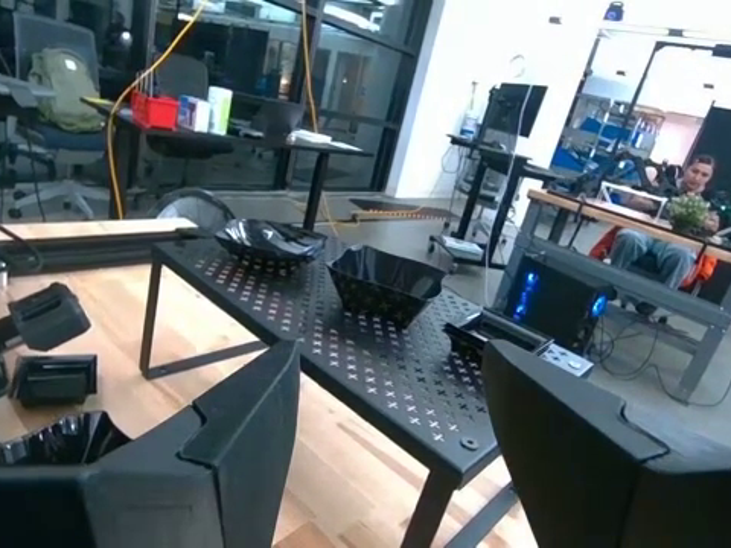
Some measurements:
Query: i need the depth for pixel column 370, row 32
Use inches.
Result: 186.7 in
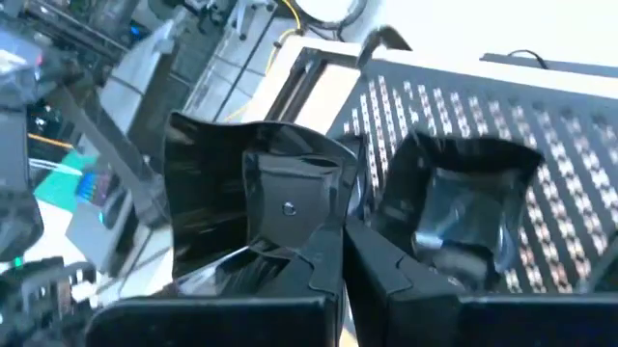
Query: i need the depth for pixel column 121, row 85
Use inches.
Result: 42.9 in
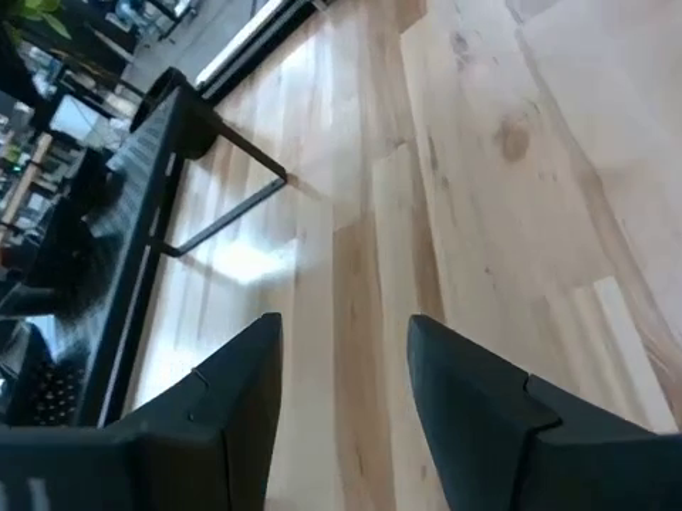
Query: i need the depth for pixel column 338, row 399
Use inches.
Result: 11.8 in
